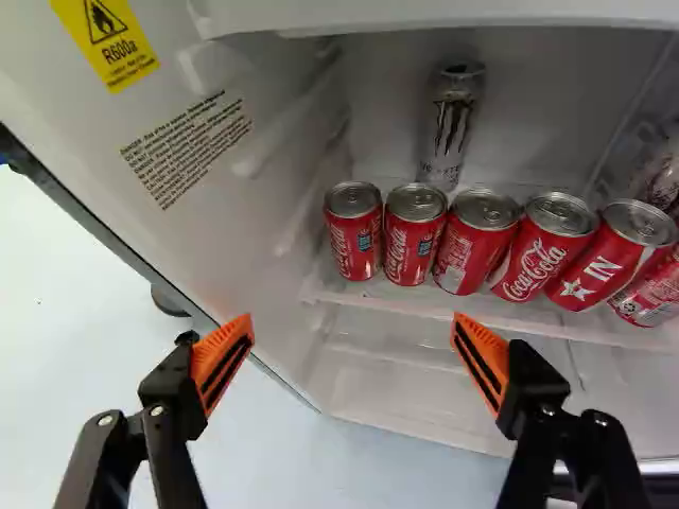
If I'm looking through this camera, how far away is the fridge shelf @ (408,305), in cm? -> about 27.9 cm
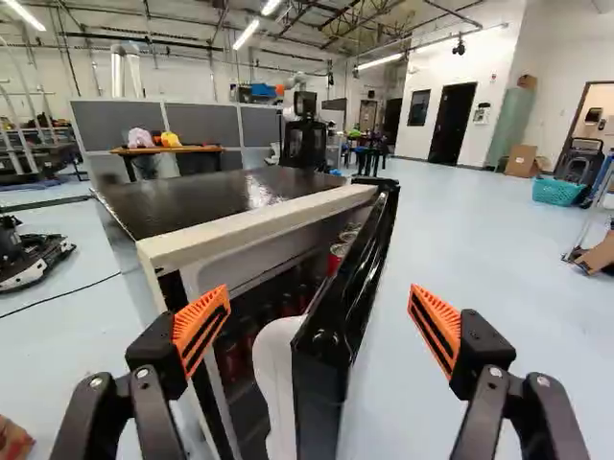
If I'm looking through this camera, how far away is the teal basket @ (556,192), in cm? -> about 314.0 cm
